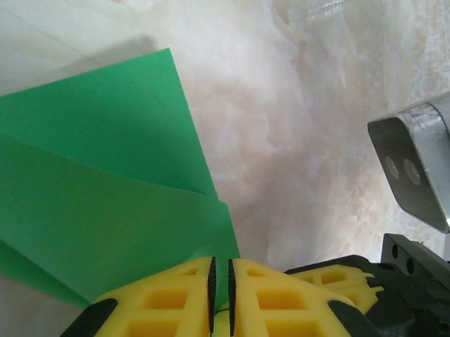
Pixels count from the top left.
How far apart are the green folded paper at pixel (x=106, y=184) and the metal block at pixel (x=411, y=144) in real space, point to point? 9.1 cm
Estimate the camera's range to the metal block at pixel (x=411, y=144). 8.5 cm
